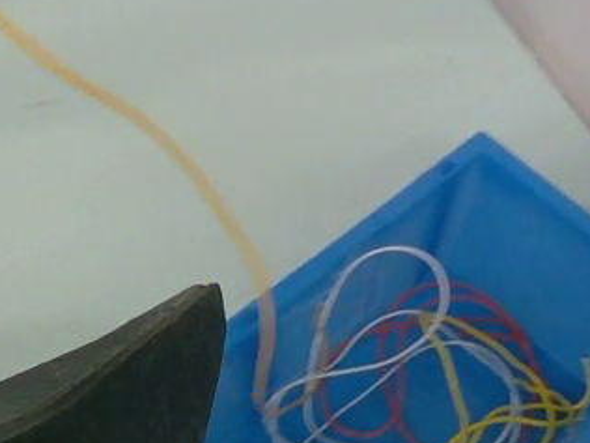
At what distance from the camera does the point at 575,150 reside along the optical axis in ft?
1.786

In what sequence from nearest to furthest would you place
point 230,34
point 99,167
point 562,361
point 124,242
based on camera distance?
point 562,361 < point 124,242 < point 99,167 < point 230,34

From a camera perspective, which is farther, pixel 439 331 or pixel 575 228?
pixel 439 331

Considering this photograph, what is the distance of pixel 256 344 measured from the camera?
1.112 feet

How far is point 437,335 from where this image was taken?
43.6cm

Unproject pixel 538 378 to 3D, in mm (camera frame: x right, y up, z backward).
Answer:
(144, -94, -417)

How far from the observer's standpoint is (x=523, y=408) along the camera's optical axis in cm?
40.6

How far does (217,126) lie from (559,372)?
29.0cm

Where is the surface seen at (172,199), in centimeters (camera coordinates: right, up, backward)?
(-7.8, 1.5, -49.9)

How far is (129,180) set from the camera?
507 mm

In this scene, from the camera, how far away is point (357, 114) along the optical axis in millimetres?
553

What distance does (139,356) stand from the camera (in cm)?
11.2

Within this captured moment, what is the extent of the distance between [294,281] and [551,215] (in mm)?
146

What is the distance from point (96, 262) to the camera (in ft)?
1.538

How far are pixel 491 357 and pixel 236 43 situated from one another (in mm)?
320

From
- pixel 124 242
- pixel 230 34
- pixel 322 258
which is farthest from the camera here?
pixel 230 34

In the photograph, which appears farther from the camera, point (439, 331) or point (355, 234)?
point (439, 331)

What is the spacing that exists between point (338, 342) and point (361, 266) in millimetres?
68

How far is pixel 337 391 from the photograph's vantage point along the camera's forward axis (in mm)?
414

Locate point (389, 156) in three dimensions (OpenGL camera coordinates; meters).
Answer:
(0.070, 0.048, -0.531)

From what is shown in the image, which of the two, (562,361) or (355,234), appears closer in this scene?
(355,234)

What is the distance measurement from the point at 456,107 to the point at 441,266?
16.5cm

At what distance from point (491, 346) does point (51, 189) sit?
0.974ft
